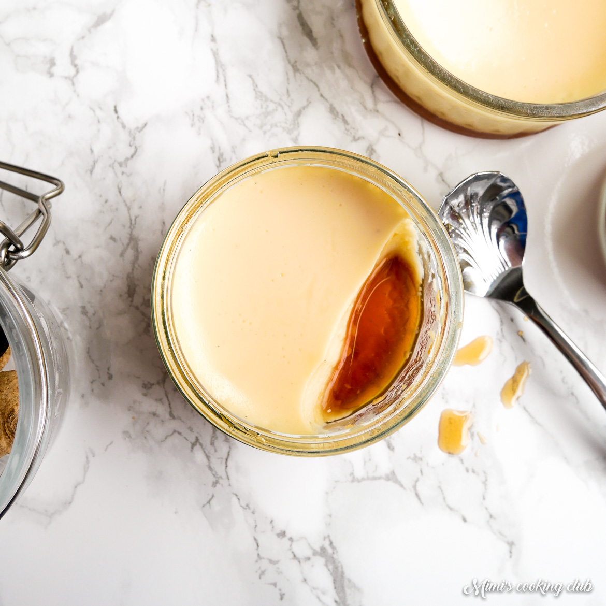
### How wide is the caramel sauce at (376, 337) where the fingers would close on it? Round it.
It's about 2 centimeters across.

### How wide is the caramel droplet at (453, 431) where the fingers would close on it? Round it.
It's about 1 centimeter across.

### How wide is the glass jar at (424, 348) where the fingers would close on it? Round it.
It's about 8 centimeters across.

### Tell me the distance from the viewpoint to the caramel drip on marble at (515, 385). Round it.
It's about 22 centimeters away.

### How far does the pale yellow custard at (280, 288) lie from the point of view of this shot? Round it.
Roughly 20 centimeters.

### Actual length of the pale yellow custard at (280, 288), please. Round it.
It's 7 centimeters long.

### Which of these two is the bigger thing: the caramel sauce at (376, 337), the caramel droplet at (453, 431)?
In real life, the caramel sauce.

